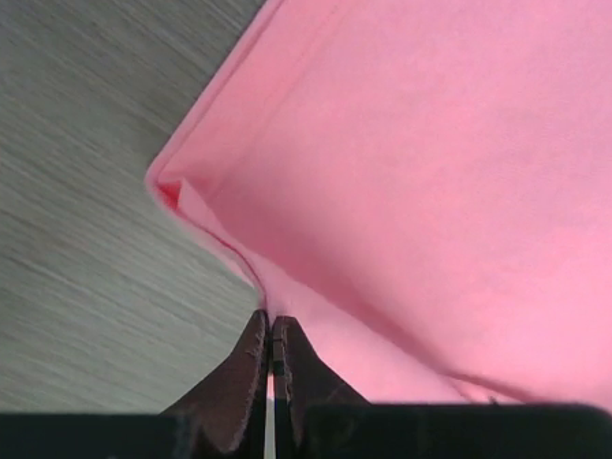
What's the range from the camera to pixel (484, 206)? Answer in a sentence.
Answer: The distance from the camera to pixel (484, 206) is 26.5 centimetres.
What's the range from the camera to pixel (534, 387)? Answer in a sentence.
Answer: The distance from the camera to pixel (534, 387) is 32.4 centimetres.
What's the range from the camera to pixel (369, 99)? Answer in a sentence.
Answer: The distance from the camera to pixel (369, 99) is 23.1 centimetres.
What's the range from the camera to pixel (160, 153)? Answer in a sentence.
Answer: The distance from the camera to pixel (160, 153) is 22.1 centimetres.
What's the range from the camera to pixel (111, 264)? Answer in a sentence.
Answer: The distance from the camera to pixel (111, 264) is 23.5 centimetres.
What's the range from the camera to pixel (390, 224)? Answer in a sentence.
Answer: The distance from the camera to pixel (390, 224) is 25.8 centimetres.
